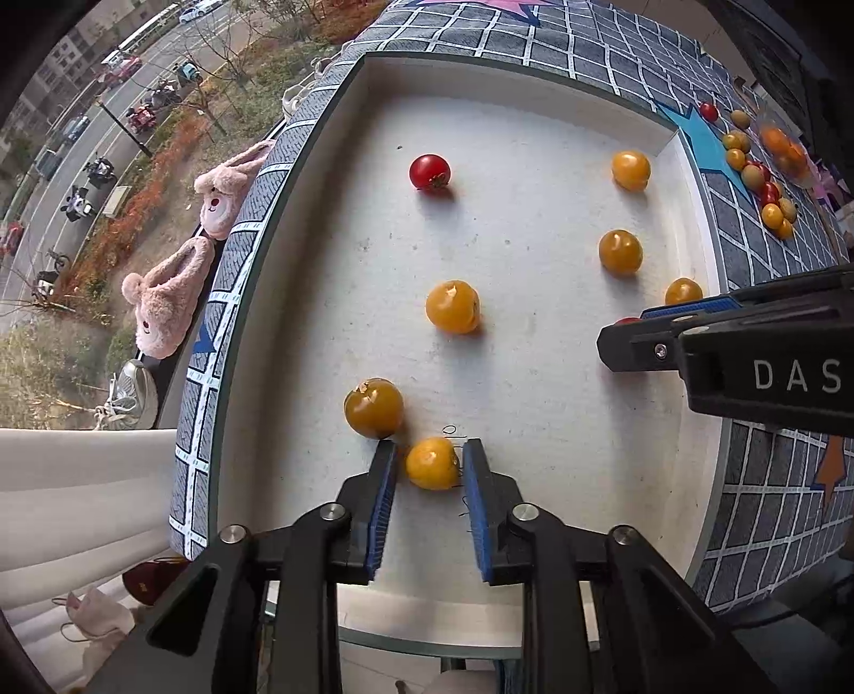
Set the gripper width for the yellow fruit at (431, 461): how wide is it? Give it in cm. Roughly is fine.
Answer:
2 centimetres
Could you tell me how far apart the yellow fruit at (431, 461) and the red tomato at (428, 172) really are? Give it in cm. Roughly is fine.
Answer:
13 centimetres
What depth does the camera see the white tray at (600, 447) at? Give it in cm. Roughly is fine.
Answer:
13 centimetres
